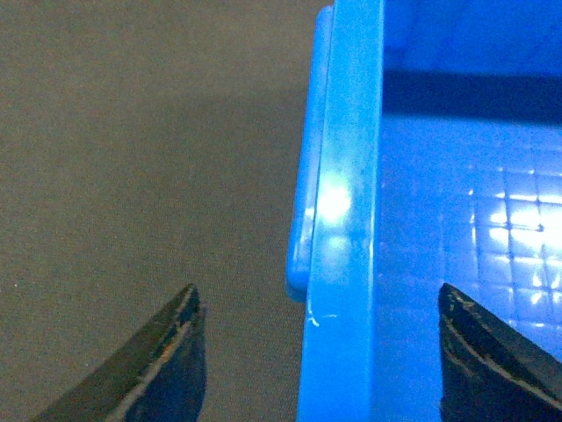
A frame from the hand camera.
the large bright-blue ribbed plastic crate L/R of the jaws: right
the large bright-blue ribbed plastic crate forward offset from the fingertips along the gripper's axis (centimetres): 16
